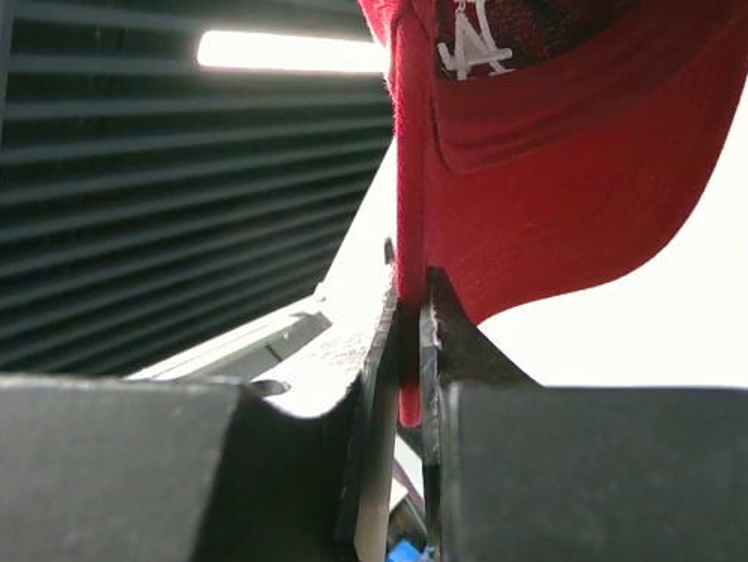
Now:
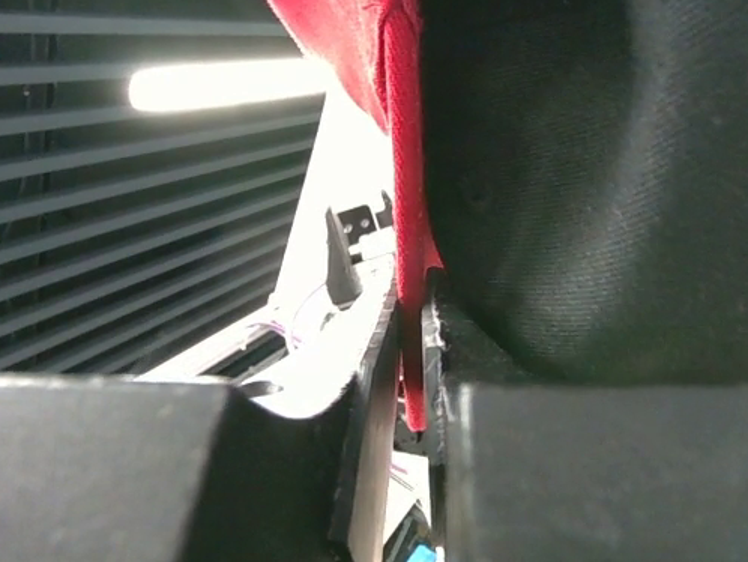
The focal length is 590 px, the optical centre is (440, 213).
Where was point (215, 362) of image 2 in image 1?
[251, 351]
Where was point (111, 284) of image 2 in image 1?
[147, 234]
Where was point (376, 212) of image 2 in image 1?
hidden
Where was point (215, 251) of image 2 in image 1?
[250, 216]
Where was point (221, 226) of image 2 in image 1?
[260, 192]
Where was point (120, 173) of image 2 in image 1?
[173, 126]
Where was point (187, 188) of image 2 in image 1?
[233, 150]
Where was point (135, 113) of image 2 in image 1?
[198, 69]
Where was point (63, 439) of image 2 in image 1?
on the gripper
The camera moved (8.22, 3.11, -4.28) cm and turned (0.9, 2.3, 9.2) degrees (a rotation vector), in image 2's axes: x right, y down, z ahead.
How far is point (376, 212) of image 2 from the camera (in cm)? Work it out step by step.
In image 1: hidden, so can't triangulate
Depth: about 62.2 cm
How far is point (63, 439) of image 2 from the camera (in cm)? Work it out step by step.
In image 1: it moves with the camera, so can't triangulate
Depth: about 3.2 cm
